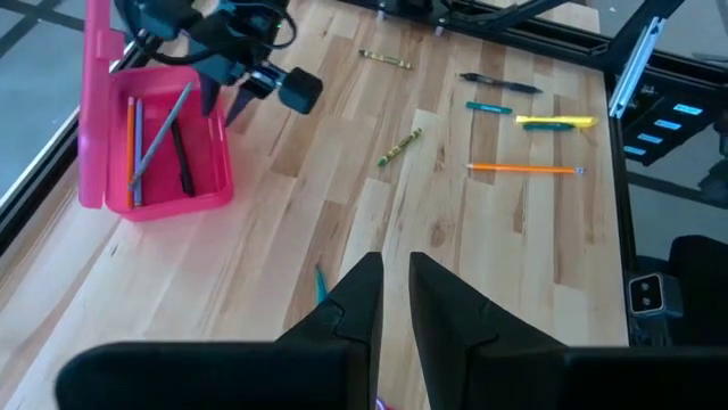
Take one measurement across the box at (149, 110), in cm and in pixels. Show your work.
Actual size ≈ 16.5 cm
Opposite edges: (81, 110), (218, 110)
Size in pixels = 218 − 81 = 137 px
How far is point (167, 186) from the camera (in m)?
0.462
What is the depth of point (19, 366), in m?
0.360
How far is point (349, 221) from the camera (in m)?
0.472
